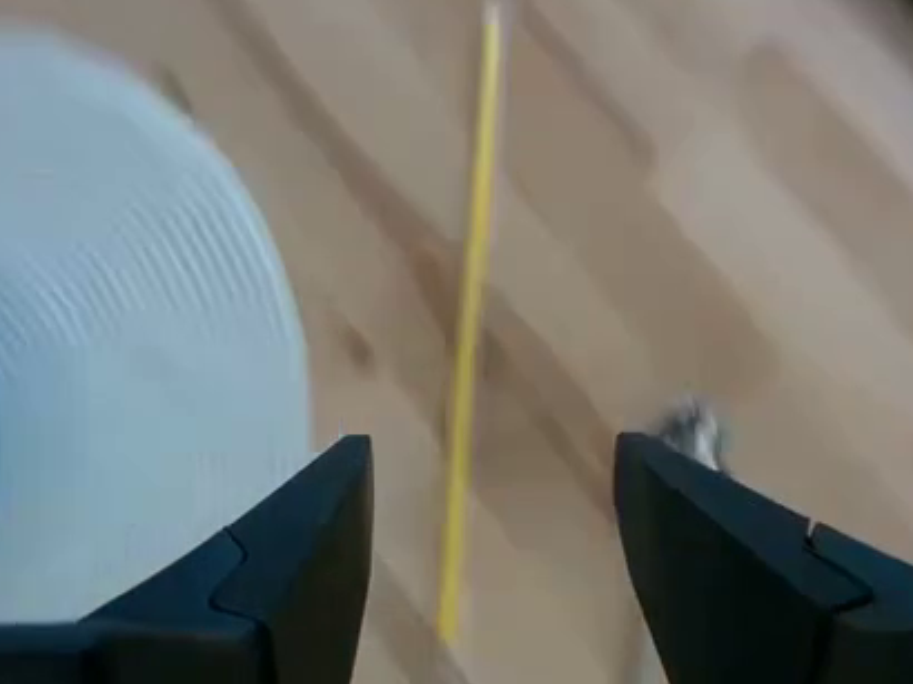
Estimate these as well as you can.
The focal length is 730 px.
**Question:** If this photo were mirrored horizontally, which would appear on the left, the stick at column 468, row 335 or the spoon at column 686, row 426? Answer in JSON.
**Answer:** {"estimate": "the spoon"}

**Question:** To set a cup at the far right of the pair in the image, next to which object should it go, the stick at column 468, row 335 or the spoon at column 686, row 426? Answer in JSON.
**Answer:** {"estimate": "the spoon"}

